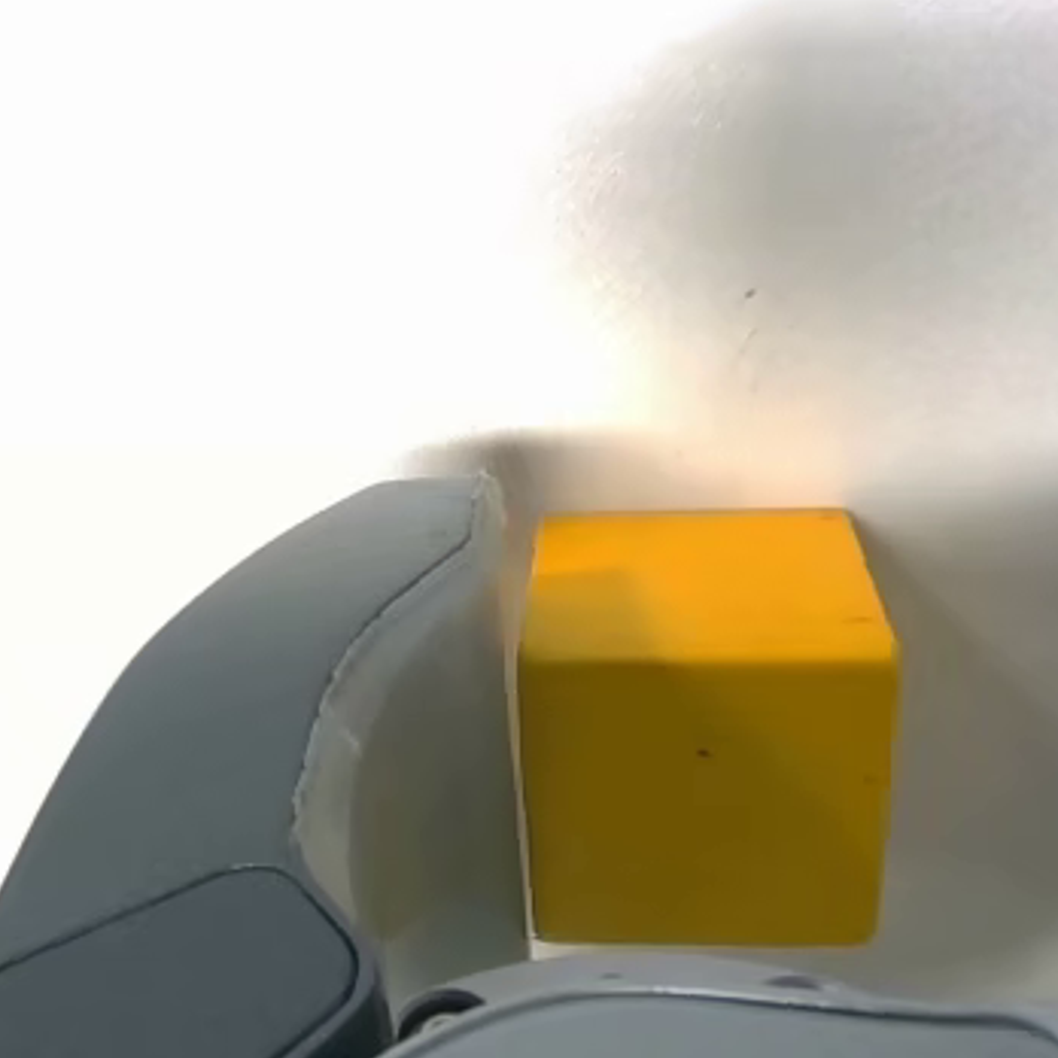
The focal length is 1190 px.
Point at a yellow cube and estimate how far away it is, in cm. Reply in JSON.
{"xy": [706, 734], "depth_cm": 12.1}
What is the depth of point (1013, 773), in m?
0.17
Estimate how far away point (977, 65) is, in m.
0.13
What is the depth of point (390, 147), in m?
0.14
